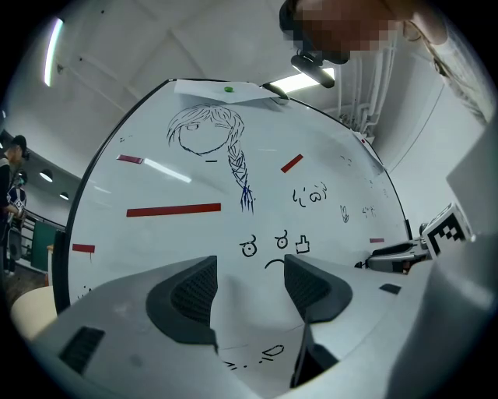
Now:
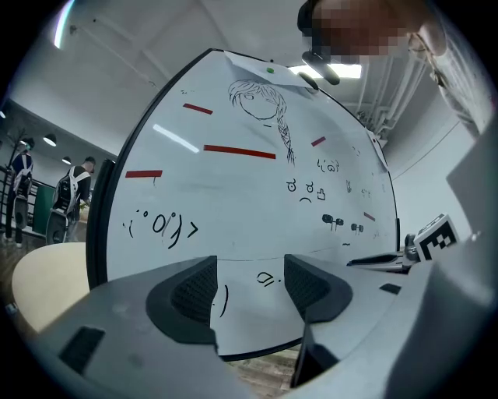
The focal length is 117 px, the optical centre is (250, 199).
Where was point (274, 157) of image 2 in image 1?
[219, 207]
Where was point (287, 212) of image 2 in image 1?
[245, 289]
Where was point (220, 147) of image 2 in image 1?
[146, 209]
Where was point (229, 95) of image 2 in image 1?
[168, 131]
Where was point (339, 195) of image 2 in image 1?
[333, 230]
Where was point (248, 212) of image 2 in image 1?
hidden
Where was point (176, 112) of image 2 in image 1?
[110, 167]
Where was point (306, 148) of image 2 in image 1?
[276, 177]
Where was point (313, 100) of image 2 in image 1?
[284, 111]
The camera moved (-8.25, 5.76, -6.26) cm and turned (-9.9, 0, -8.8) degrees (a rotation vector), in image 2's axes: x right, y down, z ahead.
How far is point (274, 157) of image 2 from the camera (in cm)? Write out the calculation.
Same point in image 1: (219, 207)
Lens distortion: small
Corrected for the turn = (219, 207) rotated by (9.9, 0, 8.8) degrees = (219, 182)
Disparity in x = 219 - 274 = -55 px
Pixels from centre = 219 - 250 = -31 px
Depth = (focal length × move right - pixels from centre × move ahead) / disparity = (117 × (-8.25) - (-31) × (-6.26)) / (-55) = (-965.25 - 194.06) / (-55) = -1159.31 / (-55) = 21.1 cm
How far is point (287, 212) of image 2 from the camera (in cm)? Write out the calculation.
Same point in image 1: (245, 289)
Lens distortion: too large to triangulate
Estimated depth ≈ 19.4 cm
